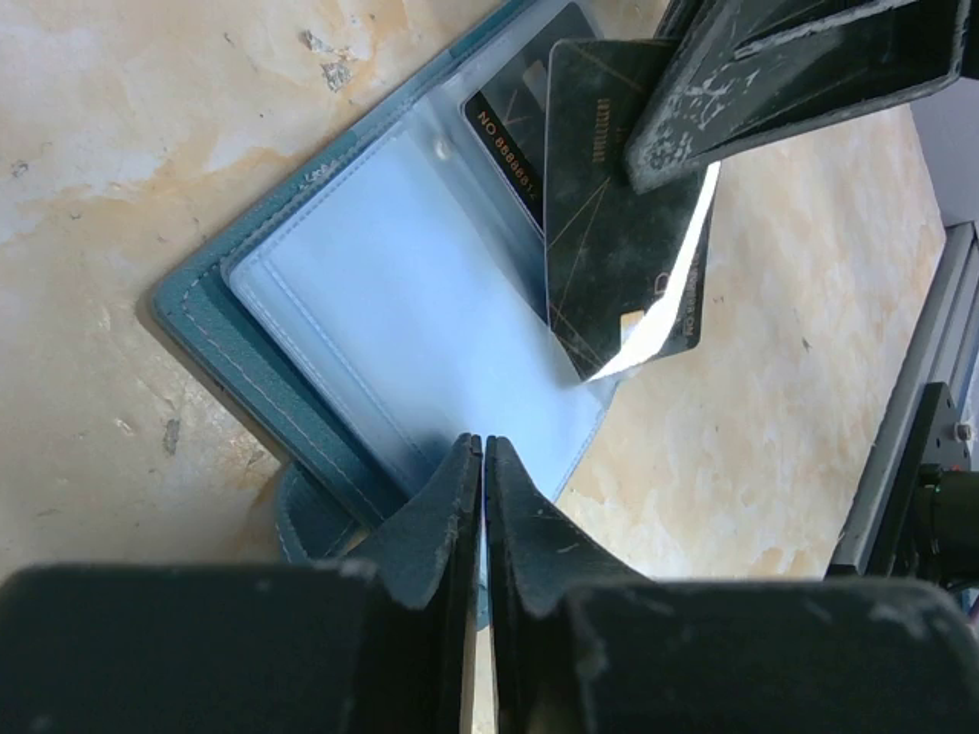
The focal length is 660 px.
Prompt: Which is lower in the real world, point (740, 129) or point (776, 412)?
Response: Point (776, 412).

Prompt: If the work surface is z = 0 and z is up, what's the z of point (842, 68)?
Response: 71 mm.

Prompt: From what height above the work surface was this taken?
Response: 124 mm.

